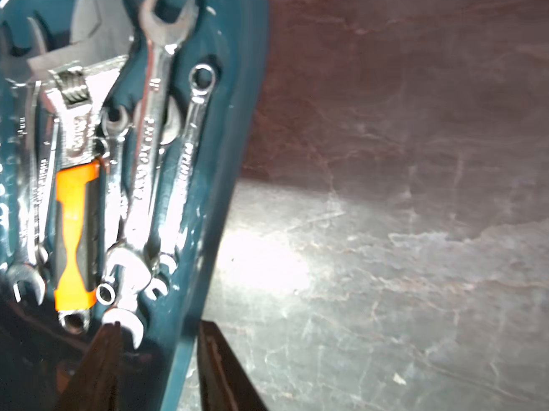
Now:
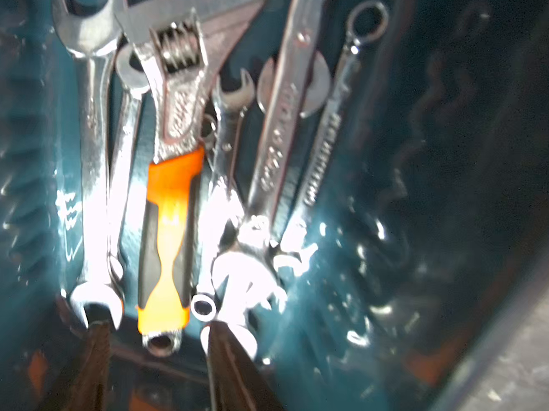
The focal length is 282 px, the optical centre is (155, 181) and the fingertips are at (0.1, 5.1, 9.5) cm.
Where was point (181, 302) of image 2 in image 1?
[85, 287]
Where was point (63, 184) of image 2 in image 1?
[4, 180]
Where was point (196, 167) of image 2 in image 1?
[90, 176]
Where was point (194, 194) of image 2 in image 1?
[93, 197]
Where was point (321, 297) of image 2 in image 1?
[187, 291]
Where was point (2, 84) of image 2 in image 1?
out of view
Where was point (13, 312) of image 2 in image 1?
out of view
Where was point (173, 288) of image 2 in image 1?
[77, 274]
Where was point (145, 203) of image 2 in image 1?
[56, 201]
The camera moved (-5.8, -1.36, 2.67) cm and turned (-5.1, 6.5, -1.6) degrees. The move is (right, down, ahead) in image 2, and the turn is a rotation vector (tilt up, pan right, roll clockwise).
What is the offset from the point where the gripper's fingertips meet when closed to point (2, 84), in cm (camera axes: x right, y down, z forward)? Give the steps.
Match in image 1: out of view, so can't triangulate
Depth ≈ 11.9 cm
Right of the camera ≈ -6.5 cm
Down from the camera ≈ -3.8 cm
Offset = (right, down, depth) − fingertips = (-6.5, -3.8, 11.9) − (0.1, 5.1, 9.5) = (-6.6, -8.9, 2.4) cm
If I closed now, would that point be between the fingertips? no
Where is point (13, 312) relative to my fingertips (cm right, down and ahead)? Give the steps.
Match in image 1: out of view, so can't triangulate
Depth ≈ 15.0 cm
Right of the camera ≈ -7.5 cm
Down from the camera ≈ 6.5 cm
Offset = (right, down, depth) − fingertips = (-7.5, 6.5, 15.0) − (0.1, 5.1, 9.5) = (-7.6, 1.4, 5.5) cm
If I closed now, would that point be between the fingertips? no
